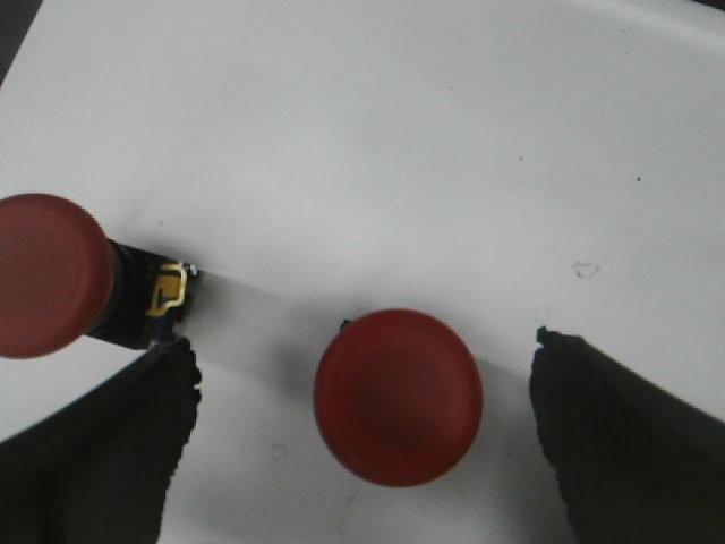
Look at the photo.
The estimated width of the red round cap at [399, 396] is 0.038 metres.
